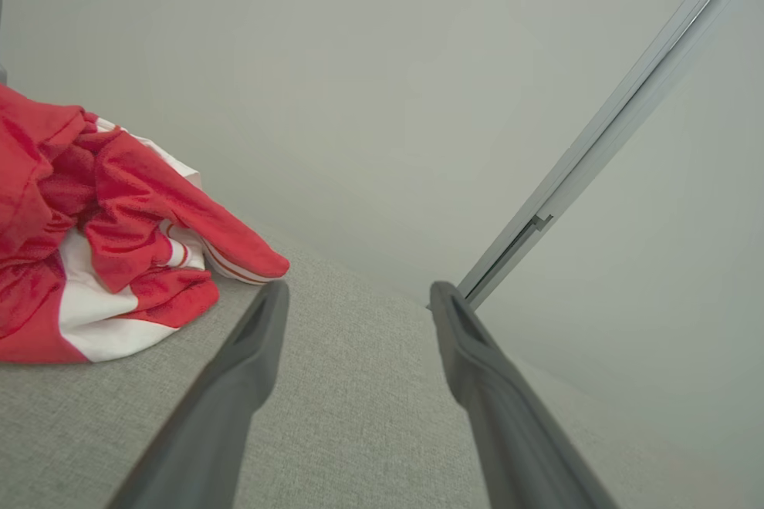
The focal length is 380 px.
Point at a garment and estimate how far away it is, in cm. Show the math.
Location: (62, 276)
Opposite edges: (66, 106), (87, 361)
Apparent span = √((87 − 66)² + (361 − 106)²) = 256 px
Actual span ≈ 13.6 cm
Depth = focal length × actual span ÷ apparent span = 380 × 13.6 ÷ 256 = 20.2 cm
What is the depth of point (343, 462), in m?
0.23
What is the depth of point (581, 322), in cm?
75.4
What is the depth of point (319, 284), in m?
0.38
